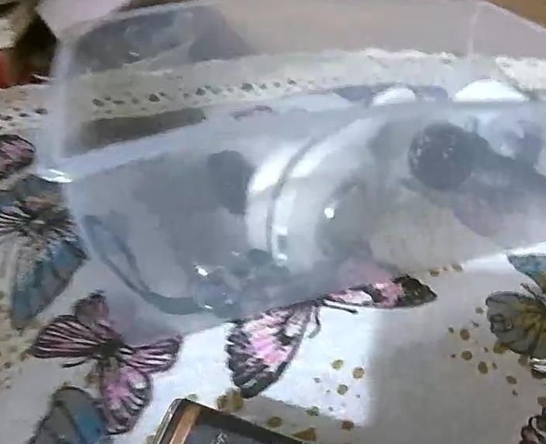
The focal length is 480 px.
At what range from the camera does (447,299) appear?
167mm

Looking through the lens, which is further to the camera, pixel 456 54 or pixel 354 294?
pixel 456 54

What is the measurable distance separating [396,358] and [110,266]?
0.304 ft

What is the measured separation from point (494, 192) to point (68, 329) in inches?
6.24

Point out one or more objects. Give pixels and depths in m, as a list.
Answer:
- butterfly cloth [388,343]: 0.152 m

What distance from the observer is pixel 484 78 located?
302mm

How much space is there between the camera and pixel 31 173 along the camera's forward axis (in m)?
0.225

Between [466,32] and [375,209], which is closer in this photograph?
[375,209]

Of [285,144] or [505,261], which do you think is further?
[505,261]

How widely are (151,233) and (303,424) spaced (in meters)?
0.069

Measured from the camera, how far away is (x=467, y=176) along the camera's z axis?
5.95 inches

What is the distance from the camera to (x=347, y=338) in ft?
0.503

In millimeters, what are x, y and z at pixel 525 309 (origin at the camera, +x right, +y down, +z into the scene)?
(96, 30, 164)

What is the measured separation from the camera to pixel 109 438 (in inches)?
4.94

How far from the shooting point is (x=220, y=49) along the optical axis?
26.7 centimetres

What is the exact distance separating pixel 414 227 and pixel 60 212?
150mm

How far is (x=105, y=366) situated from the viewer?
0.145 m

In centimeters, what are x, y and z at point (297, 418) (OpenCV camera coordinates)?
(0.7, 5.7, 13.2)
